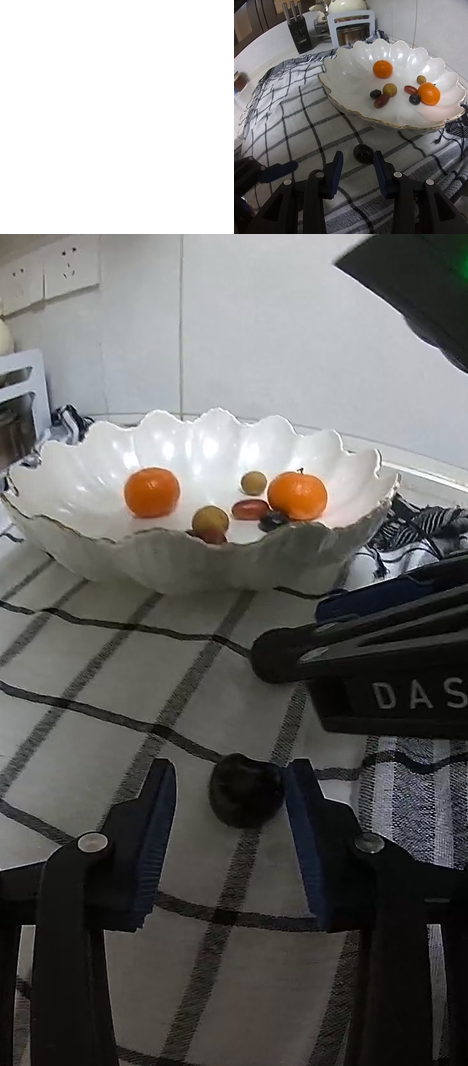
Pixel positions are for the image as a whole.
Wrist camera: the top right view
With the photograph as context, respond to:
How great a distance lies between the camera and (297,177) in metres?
0.14

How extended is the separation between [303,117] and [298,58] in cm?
38.4

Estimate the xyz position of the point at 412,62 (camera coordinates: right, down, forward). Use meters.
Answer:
(0.158, -0.147, 0.234)

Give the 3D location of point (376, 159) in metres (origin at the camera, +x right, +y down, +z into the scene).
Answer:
(0.025, 0.042, 0.102)

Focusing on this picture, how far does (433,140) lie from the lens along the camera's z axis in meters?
0.14

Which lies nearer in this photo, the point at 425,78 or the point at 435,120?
the point at 435,120

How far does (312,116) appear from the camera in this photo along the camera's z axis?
8.25 inches

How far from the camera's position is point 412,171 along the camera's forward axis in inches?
4.45

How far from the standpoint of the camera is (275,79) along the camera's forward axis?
0.36 metres

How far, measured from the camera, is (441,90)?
17.4cm

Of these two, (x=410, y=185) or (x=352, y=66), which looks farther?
(x=352, y=66)

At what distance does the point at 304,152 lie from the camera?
168 millimetres

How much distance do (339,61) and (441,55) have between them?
26.5 centimetres

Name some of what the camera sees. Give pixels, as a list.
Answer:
- jar (239, 82)

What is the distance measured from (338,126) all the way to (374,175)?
98 millimetres

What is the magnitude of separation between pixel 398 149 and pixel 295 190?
139 mm

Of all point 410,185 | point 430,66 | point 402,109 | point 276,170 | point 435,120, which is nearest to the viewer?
point 410,185

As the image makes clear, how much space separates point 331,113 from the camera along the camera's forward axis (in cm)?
20.6
